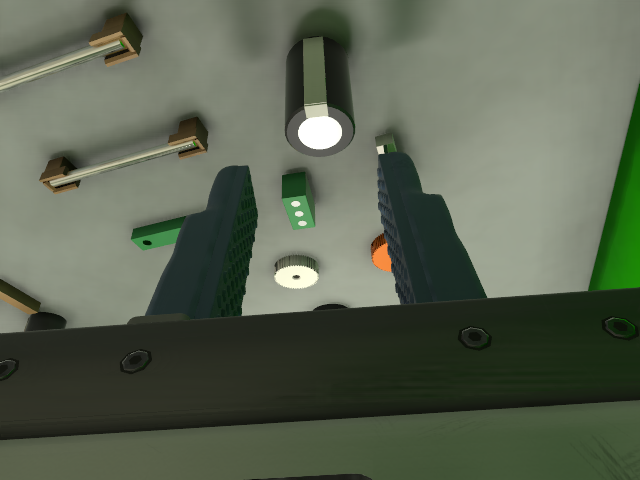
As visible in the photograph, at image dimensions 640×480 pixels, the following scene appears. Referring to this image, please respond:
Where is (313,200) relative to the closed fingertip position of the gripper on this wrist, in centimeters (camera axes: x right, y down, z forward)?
(-0.2, -0.3, 9.7)

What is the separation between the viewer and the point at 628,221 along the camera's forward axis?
26.6 centimetres

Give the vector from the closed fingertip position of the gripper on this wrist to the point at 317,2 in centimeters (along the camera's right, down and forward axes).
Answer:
(0.1, -6.7, 1.1)

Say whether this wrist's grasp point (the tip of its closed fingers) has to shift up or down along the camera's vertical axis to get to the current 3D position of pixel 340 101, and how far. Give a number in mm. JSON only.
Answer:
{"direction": "up", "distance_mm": 29}

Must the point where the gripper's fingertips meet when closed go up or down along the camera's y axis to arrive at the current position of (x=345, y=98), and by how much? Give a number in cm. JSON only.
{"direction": "up", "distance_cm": 3.1}

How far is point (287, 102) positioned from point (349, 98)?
0.072 feet

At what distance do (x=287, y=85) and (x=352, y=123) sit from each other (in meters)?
0.03

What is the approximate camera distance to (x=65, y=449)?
6.1 cm

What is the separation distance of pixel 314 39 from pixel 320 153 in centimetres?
4.4

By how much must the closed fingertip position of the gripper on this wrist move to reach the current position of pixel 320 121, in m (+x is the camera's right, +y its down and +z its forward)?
(0.002, -0.022, 0.004)

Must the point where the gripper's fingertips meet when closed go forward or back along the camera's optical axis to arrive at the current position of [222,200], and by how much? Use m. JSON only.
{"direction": "back", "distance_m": 0.024}

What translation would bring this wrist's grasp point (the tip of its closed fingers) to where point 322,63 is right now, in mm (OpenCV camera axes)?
(2, -45, 11)

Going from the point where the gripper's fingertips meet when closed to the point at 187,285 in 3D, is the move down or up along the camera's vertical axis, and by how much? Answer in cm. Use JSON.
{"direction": "down", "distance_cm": 2.8}

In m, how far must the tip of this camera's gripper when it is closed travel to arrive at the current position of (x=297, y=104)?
0.03

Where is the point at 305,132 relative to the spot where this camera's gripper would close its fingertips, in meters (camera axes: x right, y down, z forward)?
(-0.004, -0.020, 0.008)

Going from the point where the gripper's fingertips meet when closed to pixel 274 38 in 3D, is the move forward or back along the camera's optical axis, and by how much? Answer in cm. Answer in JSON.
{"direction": "forward", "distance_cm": 2.2}

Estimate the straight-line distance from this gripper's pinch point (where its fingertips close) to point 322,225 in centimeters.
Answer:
11.7

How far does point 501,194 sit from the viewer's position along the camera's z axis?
0.861ft

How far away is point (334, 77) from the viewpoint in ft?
0.56

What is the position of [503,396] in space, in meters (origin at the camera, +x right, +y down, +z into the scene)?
(0.024, 0.020, 0.062)
